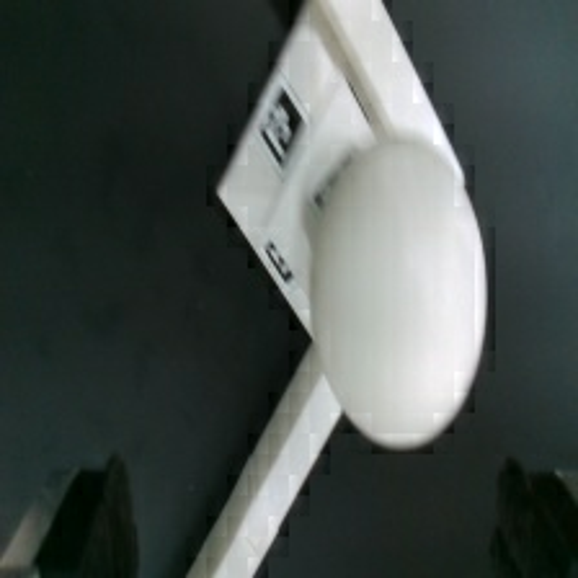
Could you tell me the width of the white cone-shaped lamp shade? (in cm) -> 5.8
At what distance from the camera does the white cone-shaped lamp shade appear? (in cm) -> 13.4
